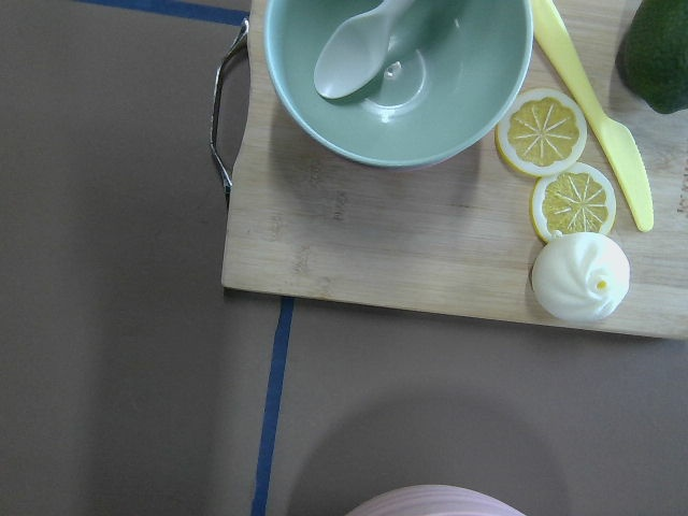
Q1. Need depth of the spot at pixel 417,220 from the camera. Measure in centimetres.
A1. About 32.8 cm from the camera.

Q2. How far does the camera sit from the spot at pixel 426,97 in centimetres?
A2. Around 30.1 cm.

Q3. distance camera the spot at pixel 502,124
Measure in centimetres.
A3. It's about 32.6 cm away.

